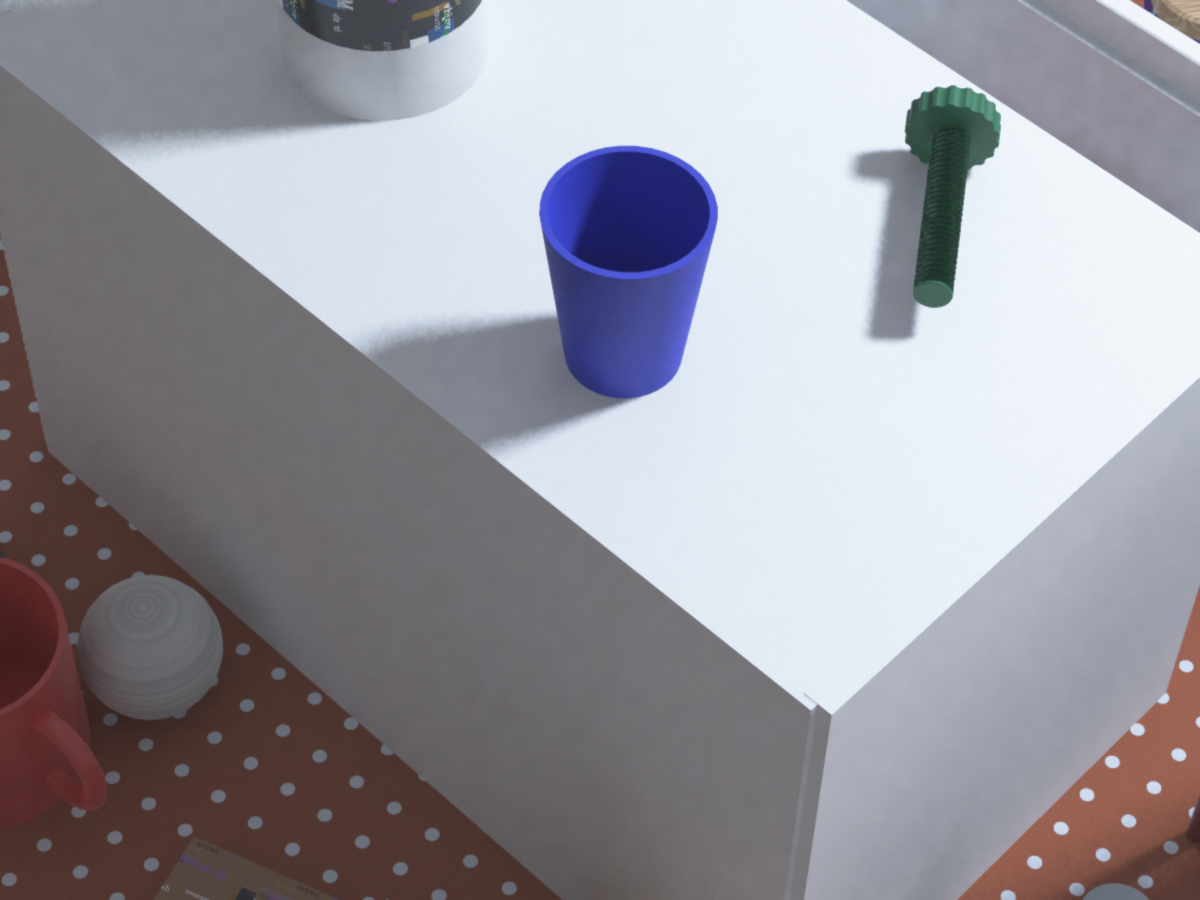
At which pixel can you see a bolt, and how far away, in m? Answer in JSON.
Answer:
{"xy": [950, 150], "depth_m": 1.168}

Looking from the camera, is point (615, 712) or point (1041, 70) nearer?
point (615, 712)

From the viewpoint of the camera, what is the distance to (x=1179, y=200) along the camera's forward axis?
59.58 inches

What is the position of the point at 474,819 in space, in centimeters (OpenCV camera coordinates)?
(-5.7, 16.9, 134.1)

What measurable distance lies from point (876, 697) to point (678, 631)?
7.6cm

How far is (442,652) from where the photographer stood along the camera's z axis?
1252 mm

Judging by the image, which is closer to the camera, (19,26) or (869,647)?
(869,647)

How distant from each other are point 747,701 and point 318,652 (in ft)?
1.126

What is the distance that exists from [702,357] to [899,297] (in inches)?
3.32

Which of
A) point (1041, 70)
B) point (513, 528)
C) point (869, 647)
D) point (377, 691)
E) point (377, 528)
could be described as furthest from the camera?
point (1041, 70)

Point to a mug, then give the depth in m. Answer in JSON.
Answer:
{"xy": [43, 712], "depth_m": 1.283}

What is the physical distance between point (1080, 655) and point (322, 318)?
35.4 centimetres

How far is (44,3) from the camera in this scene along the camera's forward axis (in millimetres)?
1246

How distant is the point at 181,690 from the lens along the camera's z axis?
1337 millimetres

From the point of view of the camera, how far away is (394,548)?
1.223 meters

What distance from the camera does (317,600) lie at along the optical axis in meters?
1.322

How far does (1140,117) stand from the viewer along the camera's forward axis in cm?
149.7

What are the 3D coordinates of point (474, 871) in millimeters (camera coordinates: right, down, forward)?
(-57, 191, 1328)

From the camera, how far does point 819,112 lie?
121.5 centimetres
